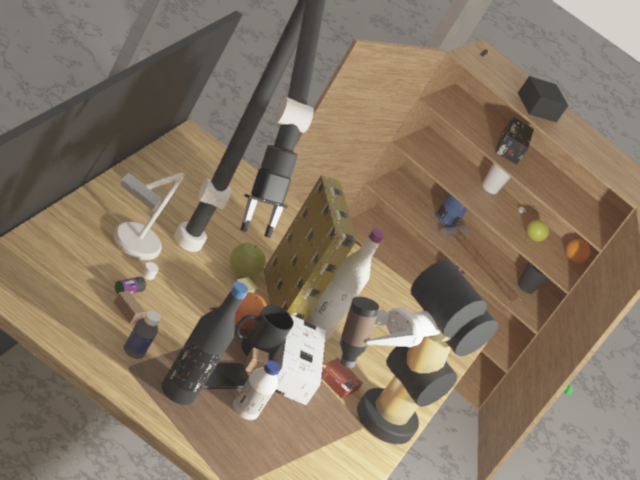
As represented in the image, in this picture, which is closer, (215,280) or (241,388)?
(241,388)

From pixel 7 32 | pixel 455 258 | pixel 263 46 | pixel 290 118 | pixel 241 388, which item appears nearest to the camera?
pixel 290 118

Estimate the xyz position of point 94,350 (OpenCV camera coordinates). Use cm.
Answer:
(-45.3, 22.2, 300.5)

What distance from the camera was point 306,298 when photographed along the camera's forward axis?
327.6cm

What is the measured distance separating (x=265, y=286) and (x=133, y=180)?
491 mm

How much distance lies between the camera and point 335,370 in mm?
3280

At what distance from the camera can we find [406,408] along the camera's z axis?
125.79 inches

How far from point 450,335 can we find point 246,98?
2438mm

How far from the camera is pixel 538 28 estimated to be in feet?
22.958

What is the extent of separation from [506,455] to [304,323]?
44.00 inches

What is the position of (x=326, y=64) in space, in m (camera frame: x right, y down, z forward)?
(0.025, -0.674, 5.736)

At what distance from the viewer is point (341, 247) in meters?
3.193

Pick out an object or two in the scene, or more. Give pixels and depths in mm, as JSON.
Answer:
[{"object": "block", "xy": [256, 359], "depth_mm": 3161}]

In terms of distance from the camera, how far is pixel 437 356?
307.8 centimetres

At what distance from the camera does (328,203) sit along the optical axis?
3244 mm

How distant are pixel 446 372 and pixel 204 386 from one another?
0.505 metres

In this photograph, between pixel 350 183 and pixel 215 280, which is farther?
pixel 350 183

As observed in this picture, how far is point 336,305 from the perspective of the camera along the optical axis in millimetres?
3319
